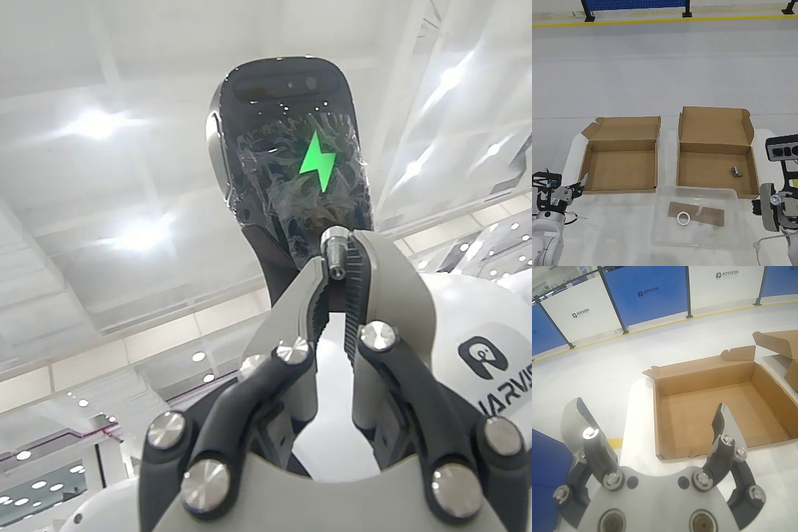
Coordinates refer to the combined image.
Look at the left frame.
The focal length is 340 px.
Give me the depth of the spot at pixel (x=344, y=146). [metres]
0.332 metres

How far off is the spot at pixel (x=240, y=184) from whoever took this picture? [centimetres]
34.5 centimetres

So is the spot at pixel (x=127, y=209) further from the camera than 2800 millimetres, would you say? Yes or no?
Yes

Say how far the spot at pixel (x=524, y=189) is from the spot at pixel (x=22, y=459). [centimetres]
873.1 centimetres

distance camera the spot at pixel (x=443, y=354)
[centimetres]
22.7 centimetres

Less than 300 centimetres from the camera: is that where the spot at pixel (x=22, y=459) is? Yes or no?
No

